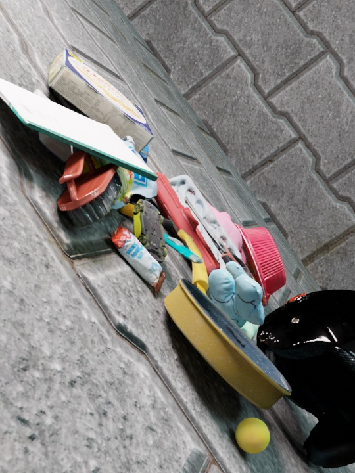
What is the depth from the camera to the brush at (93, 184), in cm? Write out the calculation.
Opposite edges: (105, 163), (78, 227)
Physical size parallel to the image plane ≈ 8.2 cm
Size in the image = √((105 - 78)² + (227 - 163)²) = 69 px
Focal length ≈ 600 px
Depth = focal length · physical size / size in the image = 600 · 8.2 / 69 = 71.3 cm
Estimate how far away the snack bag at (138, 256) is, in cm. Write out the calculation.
Opposite edges: (114, 230), (162, 284)
Physical size parallel to the image plane ≈ 9.4 cm
Size in the image = √((162 - 114)² + (284 - 230)²) = 72 px
Depth = focal length · physical size / size in the image = 600 · 9.4 / 72 = 78.3 cm
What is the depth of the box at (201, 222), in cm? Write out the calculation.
Opposite edges: (157, 172), (224, 266)
Physical size parallel to the image plane ≈ 20.4 cm
Size in the image = √((224 - 157)² + (266 - 172)²) = 115 px
Depth = focal length · physical size / size in the image = 600 · 20.4 / 115 = 106.4 cm
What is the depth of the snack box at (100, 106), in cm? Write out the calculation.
Opposite edges: (51, 63), (151, 140)
Physical size parallel to the image plane ≈ 21.3 cm
Size in the image = √((151 - 51)² + (140 - 63)²) = 126 px
Depth = focal length · physical size / size in the image = 600 · 21.3 / 126 = 101.4 cm
